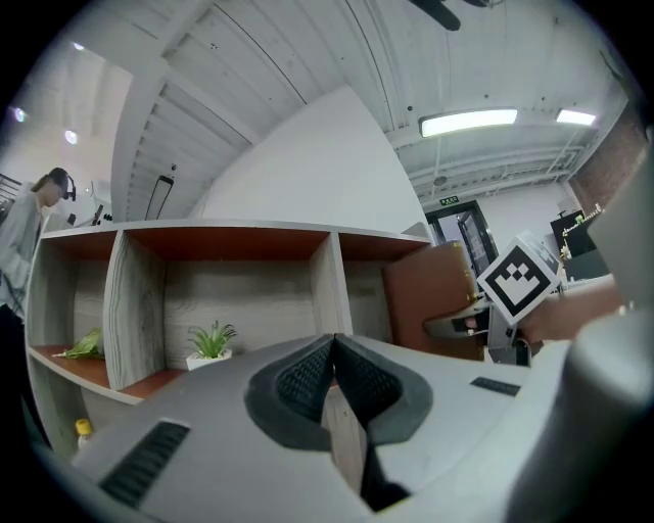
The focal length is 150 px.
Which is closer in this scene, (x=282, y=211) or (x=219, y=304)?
(x=219, y=304)

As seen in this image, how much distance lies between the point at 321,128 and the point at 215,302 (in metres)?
1.138

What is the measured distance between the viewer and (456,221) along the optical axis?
2.679 m

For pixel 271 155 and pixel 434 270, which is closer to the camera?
pixel 434 270

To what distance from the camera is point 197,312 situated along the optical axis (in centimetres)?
21.6

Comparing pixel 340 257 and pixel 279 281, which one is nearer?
pixel 340 257

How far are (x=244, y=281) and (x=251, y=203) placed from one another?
0.905 m

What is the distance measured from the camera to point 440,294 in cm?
20.7

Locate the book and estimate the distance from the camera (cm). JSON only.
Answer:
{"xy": [435, 296], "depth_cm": 21.4}

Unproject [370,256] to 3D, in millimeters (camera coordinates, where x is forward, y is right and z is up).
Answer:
(354, 97, 8)

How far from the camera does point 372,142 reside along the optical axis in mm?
625

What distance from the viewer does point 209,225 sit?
6.28 inches

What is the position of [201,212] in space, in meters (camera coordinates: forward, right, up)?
(1.565, -1.594, 0.593)

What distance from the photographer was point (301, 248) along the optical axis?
0.859ft

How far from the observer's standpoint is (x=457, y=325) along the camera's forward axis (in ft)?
0.530

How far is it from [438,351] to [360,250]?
0.756 ft

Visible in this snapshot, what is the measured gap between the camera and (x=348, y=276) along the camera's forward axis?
35.1cm

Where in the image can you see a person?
(30, 236)

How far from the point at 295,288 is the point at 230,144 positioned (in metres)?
2.001
